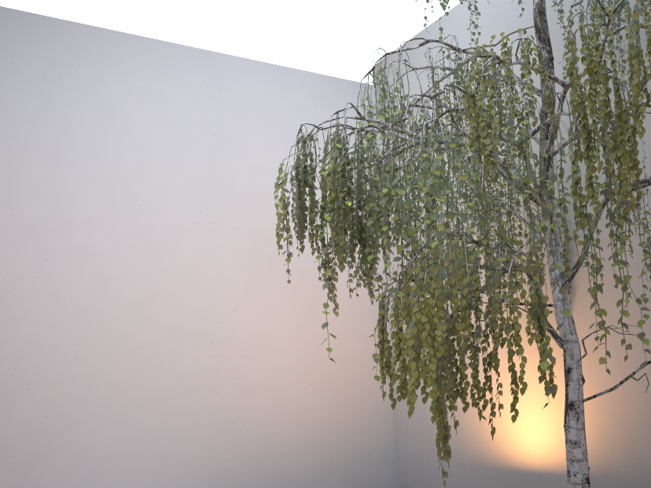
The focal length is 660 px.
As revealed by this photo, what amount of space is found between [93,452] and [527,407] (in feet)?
8.19

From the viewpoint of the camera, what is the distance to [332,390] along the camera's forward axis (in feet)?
16.0

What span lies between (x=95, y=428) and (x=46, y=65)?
2.14 meters

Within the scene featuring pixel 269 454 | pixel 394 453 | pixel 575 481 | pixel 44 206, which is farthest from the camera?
pixel 394 453

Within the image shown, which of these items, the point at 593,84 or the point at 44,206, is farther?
the point at 44,206

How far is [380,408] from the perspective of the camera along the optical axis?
198 inches

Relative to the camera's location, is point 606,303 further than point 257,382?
No

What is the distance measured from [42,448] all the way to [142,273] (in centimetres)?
109

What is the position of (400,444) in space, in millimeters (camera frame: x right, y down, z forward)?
(572, 1511, 4950)

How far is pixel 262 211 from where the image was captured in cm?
488

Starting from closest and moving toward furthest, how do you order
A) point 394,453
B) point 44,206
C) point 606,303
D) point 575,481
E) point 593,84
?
point 593,84, point 575,481, point 606,303, point 44,206, point 394,453

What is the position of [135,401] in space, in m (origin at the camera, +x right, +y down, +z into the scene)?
(-1.08, 0.95, 4.31)

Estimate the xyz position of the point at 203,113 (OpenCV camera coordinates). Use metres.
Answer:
(-0.80, -0.87, 4.82)

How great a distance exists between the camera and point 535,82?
3.81m

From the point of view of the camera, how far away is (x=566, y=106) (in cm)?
358

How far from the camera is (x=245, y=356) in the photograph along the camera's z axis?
4643mm

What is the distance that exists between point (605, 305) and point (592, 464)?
866 millimetres

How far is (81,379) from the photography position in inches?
166

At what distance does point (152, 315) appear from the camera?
444cm

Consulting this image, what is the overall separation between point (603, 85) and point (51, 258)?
3.37 m

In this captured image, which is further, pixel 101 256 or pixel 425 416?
pixel 425 416

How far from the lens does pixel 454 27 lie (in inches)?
179

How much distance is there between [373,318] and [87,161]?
84.5 inches
